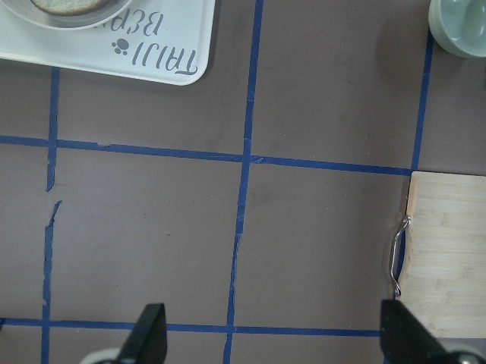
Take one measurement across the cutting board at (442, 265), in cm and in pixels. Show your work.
Real size ≈ 23.9 cm
Edges: (442, 174), (442, 337)
Size in pixels = 337 - 174 = 163 px
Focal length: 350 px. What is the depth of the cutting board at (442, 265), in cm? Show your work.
Depth = focal length × real size / size in pixels = 350 × 23.9 / 163 = 51.3 cm
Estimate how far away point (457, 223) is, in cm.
49.6
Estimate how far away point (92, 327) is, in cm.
47.2
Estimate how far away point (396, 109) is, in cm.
48.0
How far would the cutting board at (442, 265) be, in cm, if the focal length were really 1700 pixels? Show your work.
Depth = focal length × real size / size in pixels = 1700 × 23.9 / 163 = 249.3 cm
